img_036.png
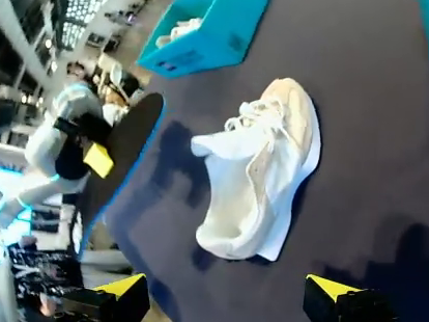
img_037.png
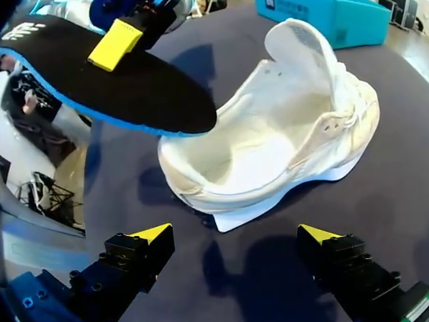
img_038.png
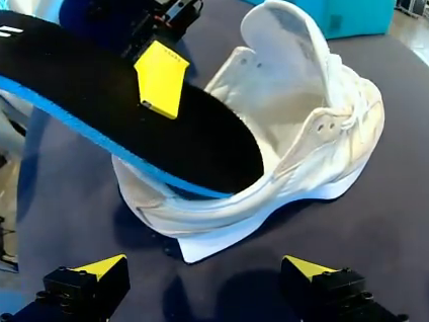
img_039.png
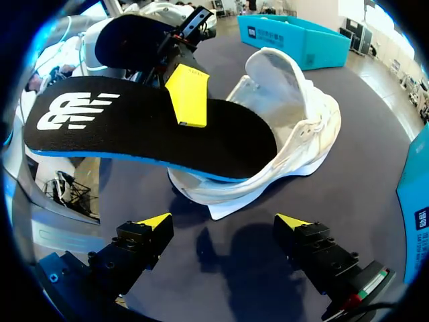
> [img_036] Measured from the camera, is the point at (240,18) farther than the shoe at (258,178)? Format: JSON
{"value": true}
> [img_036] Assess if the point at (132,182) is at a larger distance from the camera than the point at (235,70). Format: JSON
{"value": true}
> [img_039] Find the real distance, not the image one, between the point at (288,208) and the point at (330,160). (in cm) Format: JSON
{"value_cm": 11.3}
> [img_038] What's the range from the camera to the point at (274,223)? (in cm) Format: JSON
{"value_cm": 18.9}
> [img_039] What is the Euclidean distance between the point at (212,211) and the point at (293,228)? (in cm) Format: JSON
{"value_cm": 11.7}
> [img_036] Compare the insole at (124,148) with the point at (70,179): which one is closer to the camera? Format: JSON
{"value": "insole at (124,148)"}
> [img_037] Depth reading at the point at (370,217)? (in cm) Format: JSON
{"value_cm": 13.6}
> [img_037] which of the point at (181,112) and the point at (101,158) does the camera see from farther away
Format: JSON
{"value": "point at (101,158)"}
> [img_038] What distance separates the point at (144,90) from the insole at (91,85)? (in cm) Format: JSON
{"value_cm": 2.5}
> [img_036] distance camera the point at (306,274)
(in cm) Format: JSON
{"value_cm": 25.6}
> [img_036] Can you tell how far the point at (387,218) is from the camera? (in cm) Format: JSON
{"value_cm": 20.3}
